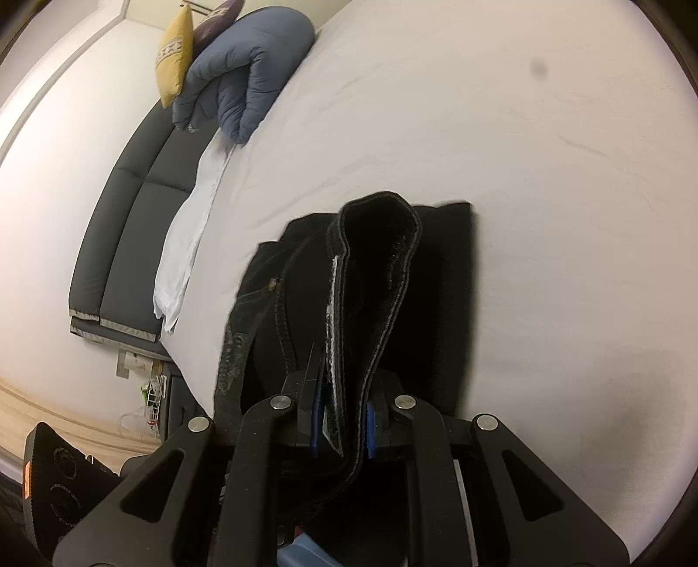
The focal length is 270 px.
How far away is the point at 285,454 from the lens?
0.219 ft

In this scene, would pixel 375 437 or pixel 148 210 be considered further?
pixel 148 210

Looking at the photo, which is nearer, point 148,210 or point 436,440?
point 436,440

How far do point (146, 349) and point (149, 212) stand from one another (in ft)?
2.947

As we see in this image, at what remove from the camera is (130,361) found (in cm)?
137.8

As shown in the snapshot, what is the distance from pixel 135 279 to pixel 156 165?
31.63 inches

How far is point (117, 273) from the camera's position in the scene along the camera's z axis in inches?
49.49

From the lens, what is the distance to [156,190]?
1397 millimetres

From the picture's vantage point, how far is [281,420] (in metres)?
0.075

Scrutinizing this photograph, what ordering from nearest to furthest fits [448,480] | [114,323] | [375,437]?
[448,480], [375,437], [114,323]

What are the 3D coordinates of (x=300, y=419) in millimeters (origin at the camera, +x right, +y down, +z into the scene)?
(-14, 39, 76)

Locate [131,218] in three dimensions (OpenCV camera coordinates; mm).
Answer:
(-1410, -505, 1308)

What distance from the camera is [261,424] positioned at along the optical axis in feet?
0.231

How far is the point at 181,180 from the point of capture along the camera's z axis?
1.490m

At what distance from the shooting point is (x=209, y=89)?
2.203 ft

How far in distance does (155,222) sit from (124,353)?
916mm

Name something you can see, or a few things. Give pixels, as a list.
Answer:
- yellow cushion (174, 56)
- blue quilt (248, 74)

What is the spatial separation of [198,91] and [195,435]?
111.8 cm
